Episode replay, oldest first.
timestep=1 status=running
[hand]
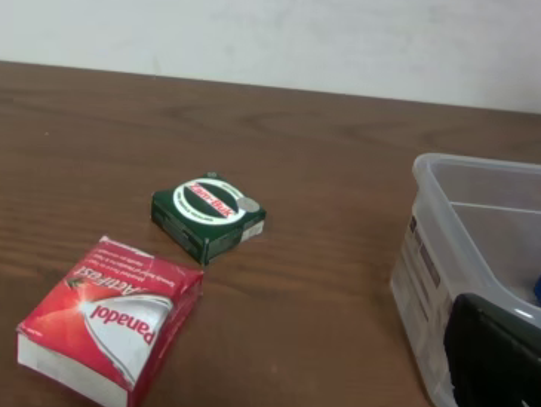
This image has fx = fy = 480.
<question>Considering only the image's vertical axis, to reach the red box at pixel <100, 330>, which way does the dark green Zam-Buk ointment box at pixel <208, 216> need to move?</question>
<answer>down</answer>
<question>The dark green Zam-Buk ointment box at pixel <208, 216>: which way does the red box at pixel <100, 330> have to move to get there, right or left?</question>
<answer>right</answer>
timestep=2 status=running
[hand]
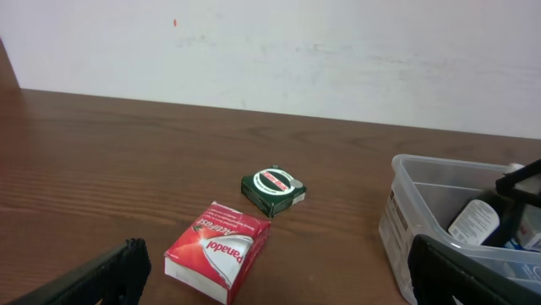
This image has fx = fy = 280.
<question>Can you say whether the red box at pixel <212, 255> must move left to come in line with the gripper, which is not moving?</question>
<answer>No.</answer>
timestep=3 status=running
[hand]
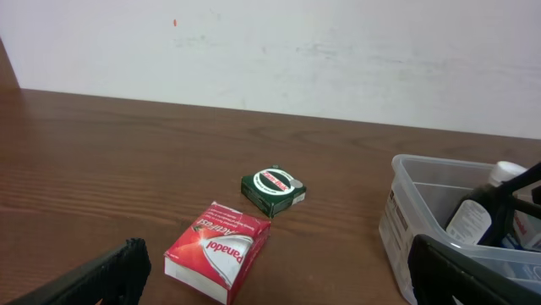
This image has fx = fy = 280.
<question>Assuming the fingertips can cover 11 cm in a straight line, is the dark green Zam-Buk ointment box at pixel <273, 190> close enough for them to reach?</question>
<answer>No.</answer>
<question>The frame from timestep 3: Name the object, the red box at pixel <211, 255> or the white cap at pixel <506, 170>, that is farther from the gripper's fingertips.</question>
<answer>white cap</answer>
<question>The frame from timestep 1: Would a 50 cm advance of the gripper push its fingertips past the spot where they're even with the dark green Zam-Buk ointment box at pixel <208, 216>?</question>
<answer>Yes.</answer>
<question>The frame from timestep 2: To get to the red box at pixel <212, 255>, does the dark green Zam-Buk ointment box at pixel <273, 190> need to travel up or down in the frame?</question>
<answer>down</answer>
